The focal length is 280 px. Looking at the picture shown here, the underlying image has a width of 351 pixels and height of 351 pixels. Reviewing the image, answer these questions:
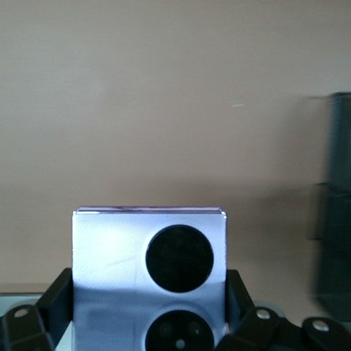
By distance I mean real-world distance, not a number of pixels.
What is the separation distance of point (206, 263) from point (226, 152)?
306mm

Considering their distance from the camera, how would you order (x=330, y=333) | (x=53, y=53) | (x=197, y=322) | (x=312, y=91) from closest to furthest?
(x=330, y=333) < (x=197, y=322) < (x=53, y=53) < (x=312, y=91)

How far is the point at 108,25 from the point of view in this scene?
38.7 centimetres

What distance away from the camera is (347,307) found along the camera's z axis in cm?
37.2

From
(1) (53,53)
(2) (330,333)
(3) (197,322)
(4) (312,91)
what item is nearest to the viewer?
(2) (330,333)

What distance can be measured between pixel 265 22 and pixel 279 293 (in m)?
0.417

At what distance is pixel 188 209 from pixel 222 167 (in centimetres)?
29.5

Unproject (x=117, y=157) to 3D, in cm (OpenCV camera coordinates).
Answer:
(-8.5, -2.6, 41.6)

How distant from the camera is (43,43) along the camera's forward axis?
0.387 meters

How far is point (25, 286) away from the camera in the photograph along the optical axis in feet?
1.442

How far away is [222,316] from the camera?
5.35 inches

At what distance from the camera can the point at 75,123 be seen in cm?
40.5

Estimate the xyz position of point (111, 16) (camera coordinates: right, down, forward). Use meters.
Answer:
(-0.088, -0.219, 0.386)

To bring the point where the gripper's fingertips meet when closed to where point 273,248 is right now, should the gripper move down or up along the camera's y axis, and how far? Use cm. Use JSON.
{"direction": "down", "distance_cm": 5.6}

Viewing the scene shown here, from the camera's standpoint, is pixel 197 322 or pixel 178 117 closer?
pixel 197 322

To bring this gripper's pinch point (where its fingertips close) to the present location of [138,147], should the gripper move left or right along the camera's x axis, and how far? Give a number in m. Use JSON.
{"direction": "left", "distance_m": 0.042}

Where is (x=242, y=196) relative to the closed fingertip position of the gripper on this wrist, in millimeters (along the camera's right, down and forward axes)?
(115, -28, 271)

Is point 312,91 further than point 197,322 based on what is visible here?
Yes

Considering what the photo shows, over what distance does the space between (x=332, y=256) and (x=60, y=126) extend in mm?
433

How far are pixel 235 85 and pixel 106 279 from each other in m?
0.349

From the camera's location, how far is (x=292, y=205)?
0.440 meters

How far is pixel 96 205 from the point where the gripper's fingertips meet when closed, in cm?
28.3

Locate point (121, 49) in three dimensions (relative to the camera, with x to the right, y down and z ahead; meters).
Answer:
(-0.075, -0.176, 0.393)

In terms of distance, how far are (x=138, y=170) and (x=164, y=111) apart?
9.4 centimetres

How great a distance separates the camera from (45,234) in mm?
428

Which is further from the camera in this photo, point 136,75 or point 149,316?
point 136,75

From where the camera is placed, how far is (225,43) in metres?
0.399
